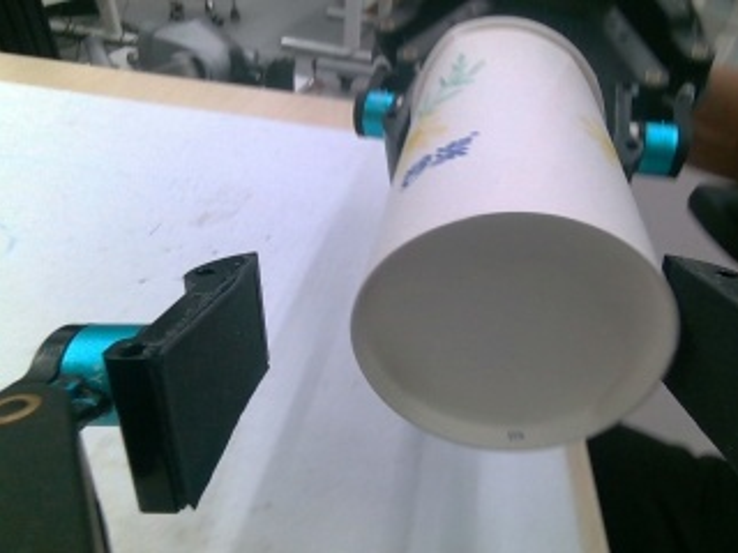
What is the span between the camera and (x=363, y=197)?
0.367m

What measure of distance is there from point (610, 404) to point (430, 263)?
3.9cm

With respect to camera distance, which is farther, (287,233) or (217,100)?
(217,100)

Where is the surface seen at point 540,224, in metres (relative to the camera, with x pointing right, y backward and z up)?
(0.023, -0.066, 0.007)

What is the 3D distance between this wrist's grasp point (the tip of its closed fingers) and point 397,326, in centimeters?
4.0

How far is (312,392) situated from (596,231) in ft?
0.611

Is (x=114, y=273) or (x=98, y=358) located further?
(x=114, y=273)

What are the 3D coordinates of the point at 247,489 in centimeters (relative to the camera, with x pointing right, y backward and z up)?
(-4.6, -19.7, -8.2)

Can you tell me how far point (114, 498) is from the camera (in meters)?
0.192

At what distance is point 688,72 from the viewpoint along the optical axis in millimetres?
160

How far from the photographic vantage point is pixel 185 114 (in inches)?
17.71

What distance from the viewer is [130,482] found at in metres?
0.197

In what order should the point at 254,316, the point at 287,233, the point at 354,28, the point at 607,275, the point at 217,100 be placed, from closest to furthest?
the point at 607,275
the point at 254,316
the point at 287,233
the point at 217,100
the point at 354,28

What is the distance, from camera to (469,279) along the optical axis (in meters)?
0.071

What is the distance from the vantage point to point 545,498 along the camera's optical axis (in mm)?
198

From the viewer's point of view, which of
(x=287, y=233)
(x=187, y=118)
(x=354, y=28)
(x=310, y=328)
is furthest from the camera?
(x=354, y=28)

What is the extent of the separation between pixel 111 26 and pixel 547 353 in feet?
9.472

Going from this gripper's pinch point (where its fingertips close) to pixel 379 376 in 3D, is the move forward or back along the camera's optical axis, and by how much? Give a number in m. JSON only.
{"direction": "back", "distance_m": 0.032}

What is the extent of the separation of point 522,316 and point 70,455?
0.193ft

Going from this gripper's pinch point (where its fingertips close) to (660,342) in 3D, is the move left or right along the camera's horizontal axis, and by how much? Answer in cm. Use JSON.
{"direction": "right", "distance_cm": 2.5}

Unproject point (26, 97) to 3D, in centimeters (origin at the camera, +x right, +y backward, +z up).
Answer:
(-29.0, -45.0, 15.2)

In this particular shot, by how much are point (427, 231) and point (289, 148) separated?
0.367m

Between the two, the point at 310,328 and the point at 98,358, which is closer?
the point at 98,358

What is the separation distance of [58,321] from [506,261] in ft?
0.834

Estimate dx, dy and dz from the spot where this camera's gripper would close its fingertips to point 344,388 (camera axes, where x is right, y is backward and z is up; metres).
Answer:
(-0.030, -0.124, -0.045)

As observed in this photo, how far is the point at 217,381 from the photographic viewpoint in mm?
85

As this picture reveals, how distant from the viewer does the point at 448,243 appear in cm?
6.9
